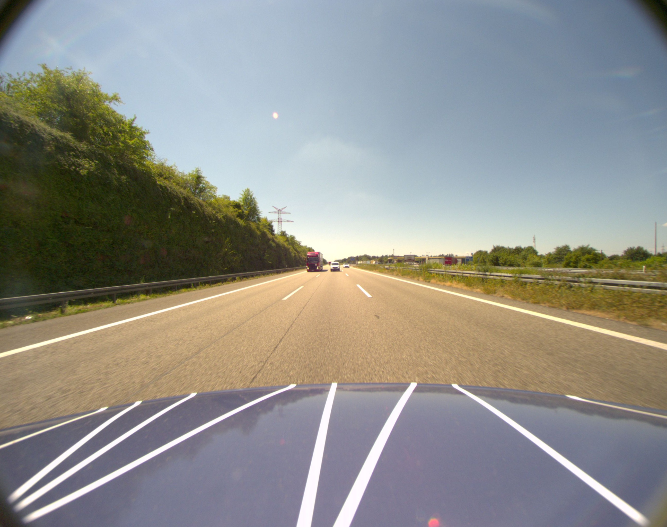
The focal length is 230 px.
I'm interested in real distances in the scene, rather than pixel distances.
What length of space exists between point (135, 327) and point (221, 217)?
77.4ft

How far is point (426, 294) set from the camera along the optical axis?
1120 centimetres

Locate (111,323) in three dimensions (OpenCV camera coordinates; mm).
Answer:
(-6816, 1760, 7151)

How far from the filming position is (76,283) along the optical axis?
36.1 ft

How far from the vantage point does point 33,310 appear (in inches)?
347

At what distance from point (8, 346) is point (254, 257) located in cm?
3183

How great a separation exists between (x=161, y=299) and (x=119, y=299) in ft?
7.40

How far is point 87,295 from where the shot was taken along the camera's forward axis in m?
8.97

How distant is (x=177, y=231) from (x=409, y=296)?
771 inches

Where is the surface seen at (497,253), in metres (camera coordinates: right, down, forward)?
(46.93, -3.70, 67.39)

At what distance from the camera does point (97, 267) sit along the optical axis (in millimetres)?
12305

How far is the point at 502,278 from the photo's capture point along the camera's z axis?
11.2 m

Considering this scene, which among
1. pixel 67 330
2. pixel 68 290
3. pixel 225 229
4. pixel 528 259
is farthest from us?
pixel 528 259

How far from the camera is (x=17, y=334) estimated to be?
6.23 metres

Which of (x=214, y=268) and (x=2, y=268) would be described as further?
(x=214, y=268)

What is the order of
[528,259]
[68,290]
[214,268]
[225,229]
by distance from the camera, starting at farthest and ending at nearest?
[528,259], [225,229], [214,268], [68,290]

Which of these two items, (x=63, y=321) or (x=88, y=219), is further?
(x=88, y=219)

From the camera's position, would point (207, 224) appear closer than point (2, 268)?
No

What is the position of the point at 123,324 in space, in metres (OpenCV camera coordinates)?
(-6.38, 1.75, 7.08)

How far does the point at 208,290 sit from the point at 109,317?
25.4ft

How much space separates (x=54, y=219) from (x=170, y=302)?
6.53m

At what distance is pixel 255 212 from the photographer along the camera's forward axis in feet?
158

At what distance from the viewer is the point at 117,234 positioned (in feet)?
46.1
